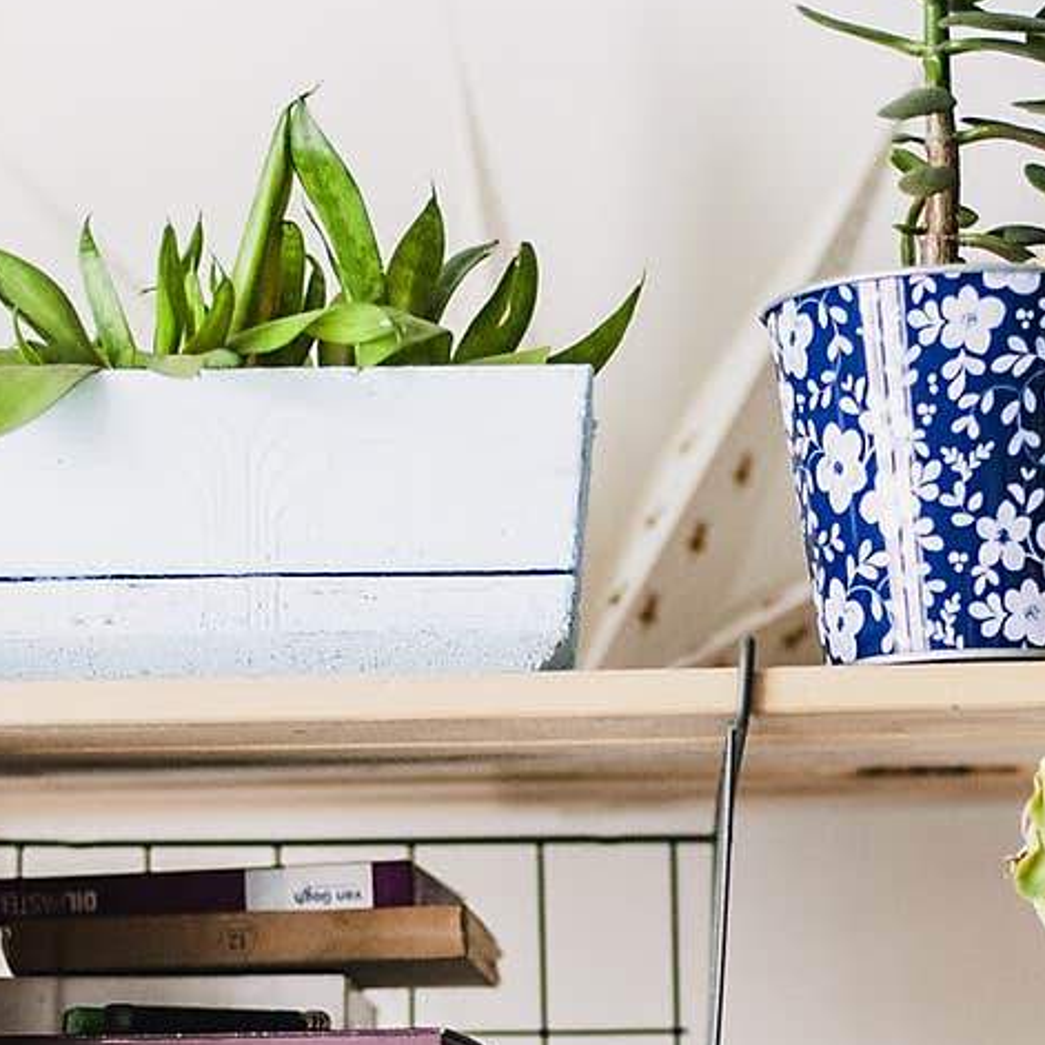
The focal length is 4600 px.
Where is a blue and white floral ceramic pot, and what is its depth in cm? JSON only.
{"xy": [955, 453], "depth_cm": 169.6}
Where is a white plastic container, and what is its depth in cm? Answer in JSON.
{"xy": [251, 526], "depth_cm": 170.4}
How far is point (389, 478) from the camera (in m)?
1.71
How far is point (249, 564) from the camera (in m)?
1.71
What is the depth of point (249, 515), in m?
1.70
